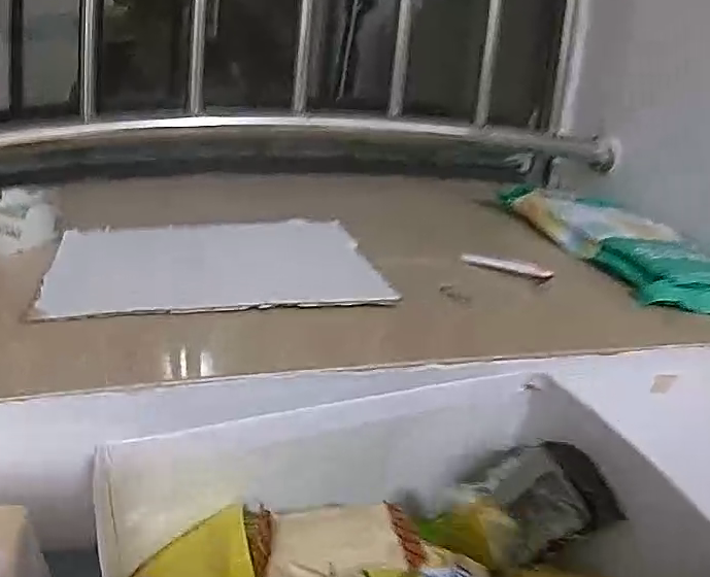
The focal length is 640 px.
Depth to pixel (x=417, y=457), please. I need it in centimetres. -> 38.2cm
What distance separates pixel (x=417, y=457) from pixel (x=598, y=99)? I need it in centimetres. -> 76.6cm
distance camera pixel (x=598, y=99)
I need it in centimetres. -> 92.6cm
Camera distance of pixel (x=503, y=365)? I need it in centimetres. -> 41.6cm
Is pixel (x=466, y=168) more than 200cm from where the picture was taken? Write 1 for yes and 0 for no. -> 0
